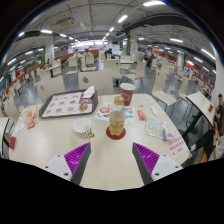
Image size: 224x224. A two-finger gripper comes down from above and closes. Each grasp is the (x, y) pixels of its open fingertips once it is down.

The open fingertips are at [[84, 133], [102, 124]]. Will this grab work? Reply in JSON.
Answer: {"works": false, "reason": "slips"}

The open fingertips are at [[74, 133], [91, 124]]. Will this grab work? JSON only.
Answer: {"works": true}

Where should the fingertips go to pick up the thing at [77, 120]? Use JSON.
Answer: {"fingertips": [[74, 132], [93, 127]]}

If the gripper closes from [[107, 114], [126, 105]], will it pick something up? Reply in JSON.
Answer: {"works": false, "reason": "slips"}

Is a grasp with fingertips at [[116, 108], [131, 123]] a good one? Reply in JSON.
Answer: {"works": false, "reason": "finger_hits_object"}

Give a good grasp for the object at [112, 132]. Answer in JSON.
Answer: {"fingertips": [[108, 110], [127, 103]]}

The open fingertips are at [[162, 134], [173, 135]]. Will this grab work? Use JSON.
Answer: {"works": true}

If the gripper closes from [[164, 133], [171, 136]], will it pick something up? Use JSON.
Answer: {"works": false, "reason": "too_narrow"}

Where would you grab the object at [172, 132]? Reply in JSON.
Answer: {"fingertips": [[160, 135], [174, 137]]}

